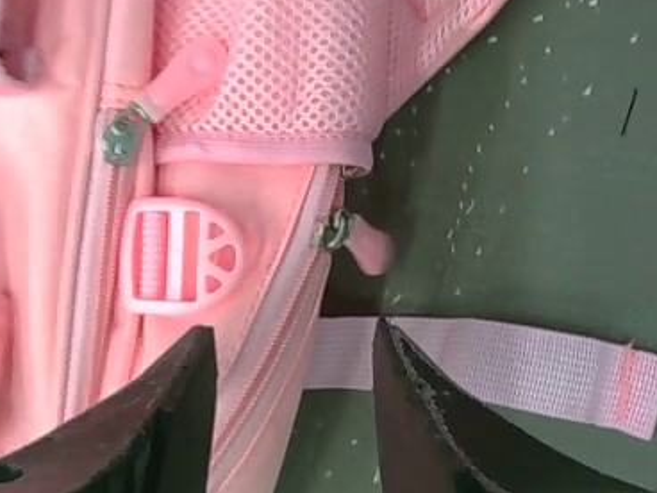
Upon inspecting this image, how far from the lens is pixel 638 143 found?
0.724 ft

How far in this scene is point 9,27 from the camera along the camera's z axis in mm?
196

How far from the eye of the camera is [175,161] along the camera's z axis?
207 millimetres

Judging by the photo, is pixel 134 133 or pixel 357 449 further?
pixel 357 449

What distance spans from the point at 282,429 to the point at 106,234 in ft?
0.269

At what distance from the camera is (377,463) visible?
9.78 inches

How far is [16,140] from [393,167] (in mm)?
124

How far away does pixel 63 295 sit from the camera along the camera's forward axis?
0.646ft

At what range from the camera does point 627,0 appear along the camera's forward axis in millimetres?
223

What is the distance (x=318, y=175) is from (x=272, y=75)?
0.032 m

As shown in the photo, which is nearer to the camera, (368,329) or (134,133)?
(134,133)

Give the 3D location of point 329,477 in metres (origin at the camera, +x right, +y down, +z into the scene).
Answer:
(0.000, 0.084, 0.255)

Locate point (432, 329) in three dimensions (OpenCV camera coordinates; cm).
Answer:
(3.6, 2.8, 24.1)

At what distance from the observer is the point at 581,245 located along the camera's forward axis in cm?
22.6

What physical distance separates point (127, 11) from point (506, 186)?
0.432ft

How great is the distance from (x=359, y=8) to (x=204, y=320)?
0.334 feet

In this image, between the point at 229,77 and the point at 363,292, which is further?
the point at 363,292

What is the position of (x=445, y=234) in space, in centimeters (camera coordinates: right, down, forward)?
(4.0, -0.4, 24.3)

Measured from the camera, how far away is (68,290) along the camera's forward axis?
0.196 meters

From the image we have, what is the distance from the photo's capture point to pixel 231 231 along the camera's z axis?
0.196 meters
